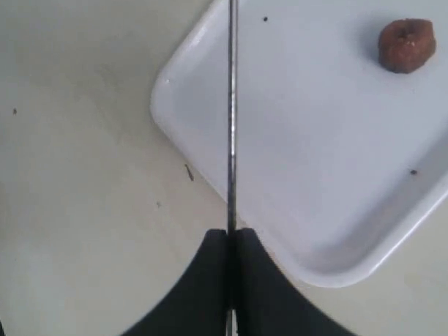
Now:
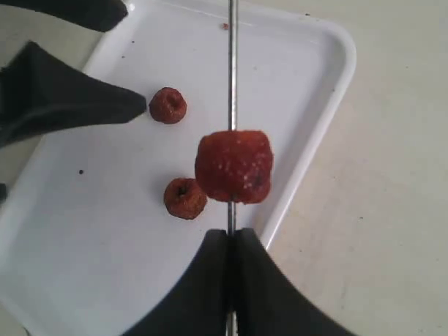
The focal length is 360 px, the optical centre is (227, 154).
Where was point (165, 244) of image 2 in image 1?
[361, 101]
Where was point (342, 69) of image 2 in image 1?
out of view
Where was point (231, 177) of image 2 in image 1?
out of view
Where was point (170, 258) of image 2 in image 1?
[365, 118]
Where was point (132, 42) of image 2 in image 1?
out of view
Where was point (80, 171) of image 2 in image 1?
[265, 18]
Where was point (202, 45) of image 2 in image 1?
out of view
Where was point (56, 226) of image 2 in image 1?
[230, 74]
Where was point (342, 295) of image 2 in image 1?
out of view
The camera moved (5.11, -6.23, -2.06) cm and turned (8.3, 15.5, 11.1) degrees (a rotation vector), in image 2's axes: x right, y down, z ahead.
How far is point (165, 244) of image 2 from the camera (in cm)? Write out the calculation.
In image 1: (361, 101)
Lens distortion: small
Corrected for the turn = (361, 101) rotated by (-8.3, -15.5, -11.1) degrees = (251, 141)
Disparity in y = 141 - 244 = -103 px
Pixels from centre = 141 - 154 = -13 px
Depth = (focal length * move down - pixels from centre * move ahead) / disparity = (360 * (-6.23) - (-13) * (-2.06)) / (-103) = (-2242.8 - 26.78) / (-103) = -2269.58 / (-103) = 22.0 cm
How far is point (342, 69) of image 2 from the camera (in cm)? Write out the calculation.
In image 1: out of view, so can't triangulate
Estimated depth ~ 21.5 cm
